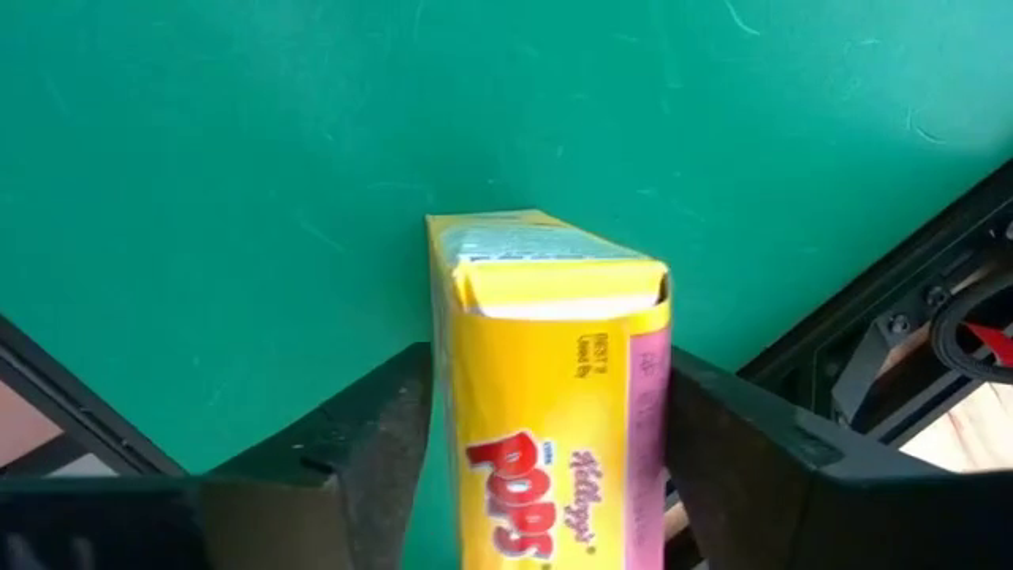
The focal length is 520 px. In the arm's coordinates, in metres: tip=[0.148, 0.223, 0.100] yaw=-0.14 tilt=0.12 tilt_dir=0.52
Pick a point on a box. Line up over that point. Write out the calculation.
Box: at (550, 298)
Spot straight below the gripper: (555, 373)
Offset right in the picture ≈ -0.004 m
Offset up in the picture ≈ 0.021 m
Picture right, in the arm's axes = (cos(yaw), sin(yaw)) = (cos(-0.14), sin(-0.14)) = (0.990, -0.140)
Picture up, in the arm's axes = (-sin(yaw), cos(yaw)) = (0.140, 0.990)
Move = offset right × picture right + offset up × picture up = -0.004 × (0.990, -0.140) + 0.021 × (0.140, 0.990) = (-0.001, 0.021) m
Goal = tip + move = (0.148, 0.223) + (-0.001, 0.021) = (0.147, 0.244) m
Length of the move = √((-0.001)² + 0.021²) = 0.021 m
Lined up already (within 0.02 m)? 0.021 ≥ 0.02, so no
